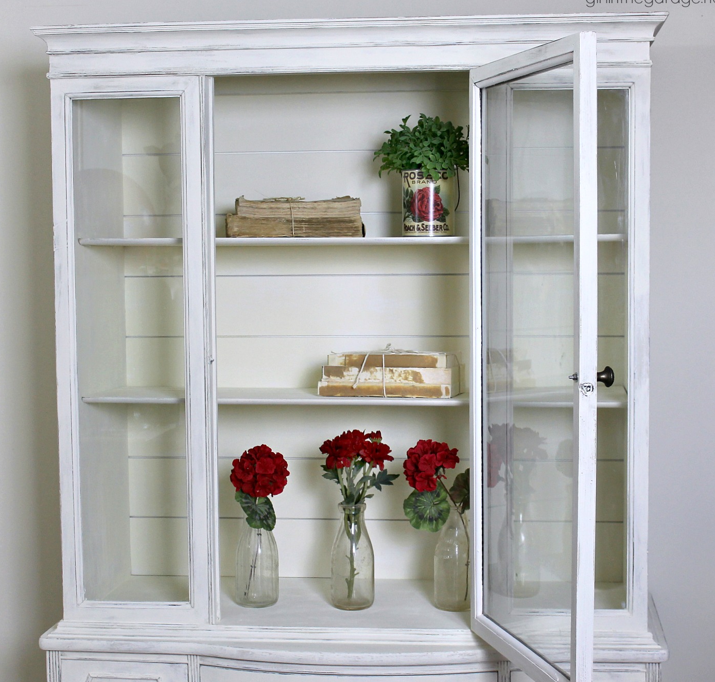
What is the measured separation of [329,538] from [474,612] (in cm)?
55

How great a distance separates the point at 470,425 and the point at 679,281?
2.68ft

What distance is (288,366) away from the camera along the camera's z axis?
6.69 feet

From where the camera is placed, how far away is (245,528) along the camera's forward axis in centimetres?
184

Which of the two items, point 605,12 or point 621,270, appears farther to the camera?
point 605,12

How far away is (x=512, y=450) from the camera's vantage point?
1.56 m

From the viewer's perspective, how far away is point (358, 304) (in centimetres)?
202

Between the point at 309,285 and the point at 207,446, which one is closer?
the point at 207,446

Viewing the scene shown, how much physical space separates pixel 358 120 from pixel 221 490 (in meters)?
1.11

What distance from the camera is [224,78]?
6.49 ft

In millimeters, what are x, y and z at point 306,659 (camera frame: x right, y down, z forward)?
(-115, 710, 1599)

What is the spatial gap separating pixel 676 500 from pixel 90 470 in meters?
1.56

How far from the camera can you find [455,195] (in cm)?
185

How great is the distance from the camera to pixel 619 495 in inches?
63.9

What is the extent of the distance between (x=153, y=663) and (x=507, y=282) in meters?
1.19

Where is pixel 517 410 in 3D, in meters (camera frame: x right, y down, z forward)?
(0.34, 0.15, 1.54)

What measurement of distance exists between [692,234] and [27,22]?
78.5 inches

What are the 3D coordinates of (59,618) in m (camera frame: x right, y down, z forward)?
(-0.89, 0.83, 2.15)

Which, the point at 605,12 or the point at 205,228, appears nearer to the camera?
the point at 205,228

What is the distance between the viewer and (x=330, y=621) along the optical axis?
1714mm

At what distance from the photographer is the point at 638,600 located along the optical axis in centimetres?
162
